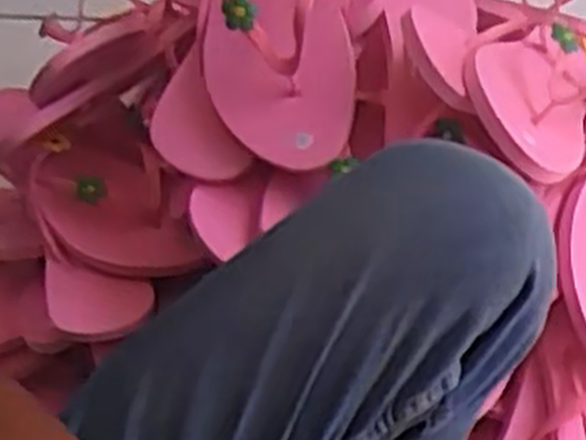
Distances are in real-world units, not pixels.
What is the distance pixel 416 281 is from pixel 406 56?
0.256 meters

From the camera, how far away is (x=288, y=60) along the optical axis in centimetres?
64.7

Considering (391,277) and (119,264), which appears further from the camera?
(119,264)

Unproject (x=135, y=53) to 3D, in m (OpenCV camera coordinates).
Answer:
(-0.110, -0.117, 0.756)

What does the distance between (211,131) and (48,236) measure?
0.573ft

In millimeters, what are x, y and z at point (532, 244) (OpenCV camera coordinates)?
(105, 11, 444)

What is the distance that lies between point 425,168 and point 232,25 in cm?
22.0

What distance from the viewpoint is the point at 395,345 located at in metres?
0.451

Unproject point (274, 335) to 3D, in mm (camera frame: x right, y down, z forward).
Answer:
(-8, 52, 464)

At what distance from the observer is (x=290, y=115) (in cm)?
66.6

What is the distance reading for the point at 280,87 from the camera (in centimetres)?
66.0

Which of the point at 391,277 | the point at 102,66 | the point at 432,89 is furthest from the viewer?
the point at 102,66

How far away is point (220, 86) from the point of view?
0.657 meters

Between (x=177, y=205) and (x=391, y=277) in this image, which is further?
(x=177, y=205)

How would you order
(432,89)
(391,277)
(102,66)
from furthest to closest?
1. (102,66)
2. (432,89)
3. (391,277)

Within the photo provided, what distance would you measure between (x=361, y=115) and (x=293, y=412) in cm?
30.4

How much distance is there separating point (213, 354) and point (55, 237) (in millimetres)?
318

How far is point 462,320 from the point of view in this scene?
1.481ft

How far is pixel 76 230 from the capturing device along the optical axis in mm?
769

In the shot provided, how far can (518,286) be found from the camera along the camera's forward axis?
44.5 cm

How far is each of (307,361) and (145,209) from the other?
353 mm

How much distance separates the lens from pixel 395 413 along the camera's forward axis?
18.40 inches

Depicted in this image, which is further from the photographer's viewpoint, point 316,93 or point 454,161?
point 316,93
